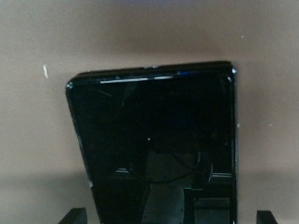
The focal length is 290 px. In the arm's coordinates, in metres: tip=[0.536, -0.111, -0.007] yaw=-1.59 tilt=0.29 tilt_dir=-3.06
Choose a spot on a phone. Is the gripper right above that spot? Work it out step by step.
Phone: pixel (158, 171)
Spot straight below the gripper: (174, 216)
Offset right in the image ~ -0.006 m
Offset up in the image ~ 0.042 m
Image right, in the arm's axes = (cos(yaw), sin(yaw)) = (cos(-1.59), sin(-1.59)) = (-0.019, -1.000)
Image up, in the arm's axes = (-sin(yaw), cos(yaw)) = (1.000, -0.019)
Move = offset right * image right + offset up * image up = -0.006 * (-0.019, -1.000) + 0.042 * (1.000, -0.019) = (0.042, 0.005) m
New position = tip + move = (0.536, -0.111) + (0.042, 0.005) = (0.578, -0.106) m
Length of the move = sqrt(0.042**2 + 0.005**2) = 0.042 m
Lined up (within 0.02 m)? 0.042 >= 0.02, so no
